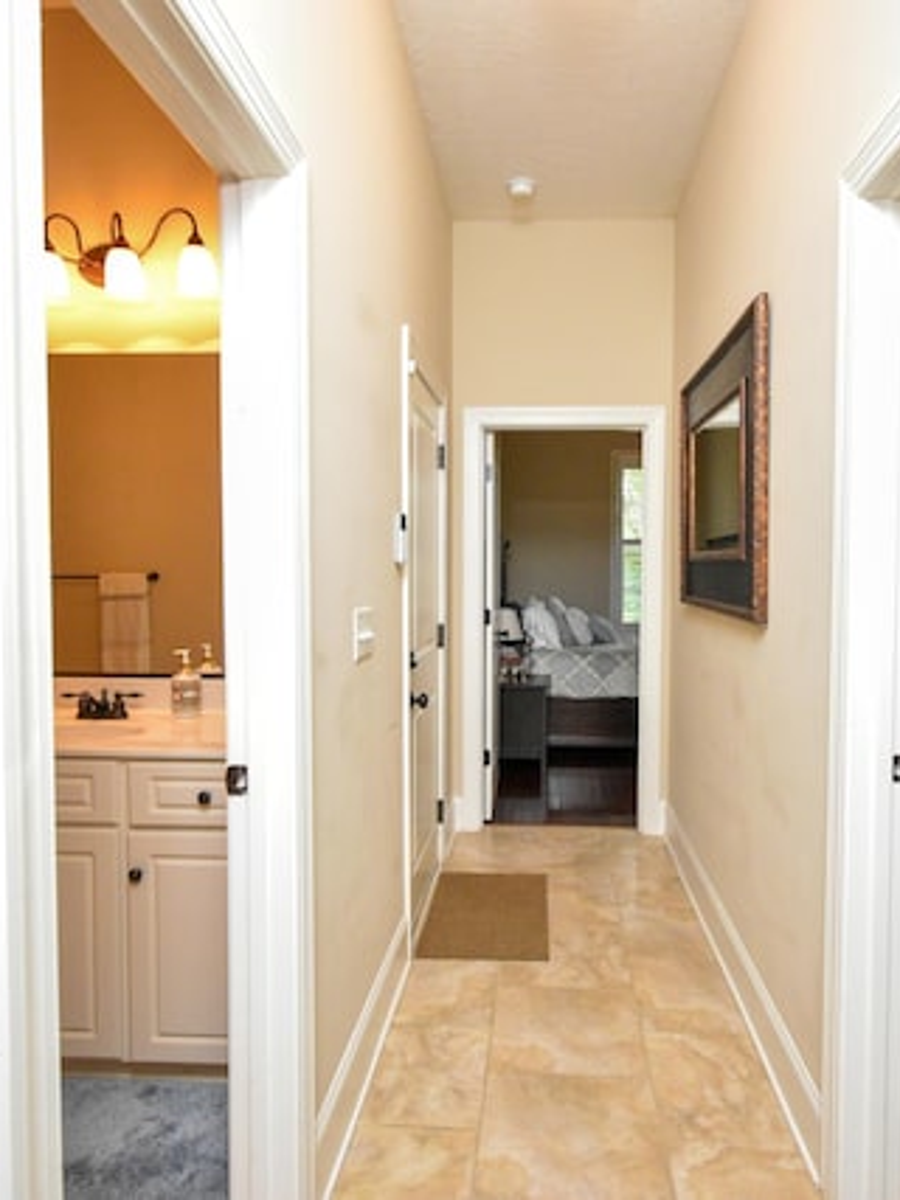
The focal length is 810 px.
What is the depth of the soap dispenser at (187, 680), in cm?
240.9
